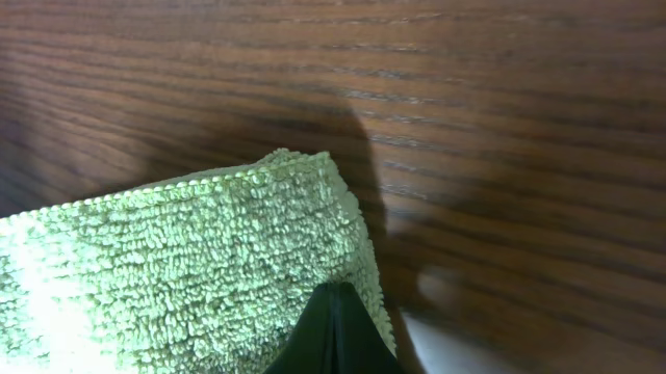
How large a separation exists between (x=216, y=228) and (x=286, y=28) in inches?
2.67

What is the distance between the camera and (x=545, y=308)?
8.5 centimetres

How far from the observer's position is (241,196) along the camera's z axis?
0.10 m

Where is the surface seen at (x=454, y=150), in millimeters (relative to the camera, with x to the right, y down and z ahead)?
(34, -10, 92)

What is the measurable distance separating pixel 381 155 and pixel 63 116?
0.16 metres

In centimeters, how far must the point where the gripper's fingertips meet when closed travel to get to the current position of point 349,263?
1.4

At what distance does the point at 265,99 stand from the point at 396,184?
0.176ft

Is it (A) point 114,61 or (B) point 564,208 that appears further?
(A) point 114,61

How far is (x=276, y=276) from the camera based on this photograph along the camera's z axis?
0.325 ft

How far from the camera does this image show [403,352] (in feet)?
0.33

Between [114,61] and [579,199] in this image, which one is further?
[114,61]

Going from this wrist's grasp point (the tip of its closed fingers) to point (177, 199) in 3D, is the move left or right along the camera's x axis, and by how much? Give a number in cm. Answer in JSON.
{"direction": "left", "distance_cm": 4.5}

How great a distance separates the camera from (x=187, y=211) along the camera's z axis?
0.10m

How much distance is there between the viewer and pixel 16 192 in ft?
0.61

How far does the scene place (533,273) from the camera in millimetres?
86

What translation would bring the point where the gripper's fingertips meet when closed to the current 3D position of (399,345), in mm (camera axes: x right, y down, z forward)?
(21, 13, 6)

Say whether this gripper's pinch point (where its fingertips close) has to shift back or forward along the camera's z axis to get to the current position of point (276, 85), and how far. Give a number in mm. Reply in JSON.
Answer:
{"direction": "forward", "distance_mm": 19}

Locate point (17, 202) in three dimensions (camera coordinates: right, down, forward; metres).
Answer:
(-0.174, 0.009, 0.186)

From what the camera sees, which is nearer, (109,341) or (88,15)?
(109,341)

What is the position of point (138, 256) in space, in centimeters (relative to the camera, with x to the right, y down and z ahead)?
(-5.9, 2.2, 10.3)

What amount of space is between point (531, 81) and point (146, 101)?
13.9 centimetres

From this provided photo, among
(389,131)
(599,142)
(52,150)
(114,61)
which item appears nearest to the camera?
(599,142)

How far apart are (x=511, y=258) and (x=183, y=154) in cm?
11.8

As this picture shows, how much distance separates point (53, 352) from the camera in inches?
4.53

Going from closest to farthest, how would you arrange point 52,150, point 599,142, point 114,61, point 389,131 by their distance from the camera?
point 599,142 < point 389,131 < point 114,61 < point 52,150

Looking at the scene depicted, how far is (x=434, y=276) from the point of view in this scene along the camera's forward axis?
9.6 cm

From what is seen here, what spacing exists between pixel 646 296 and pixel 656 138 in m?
0.04
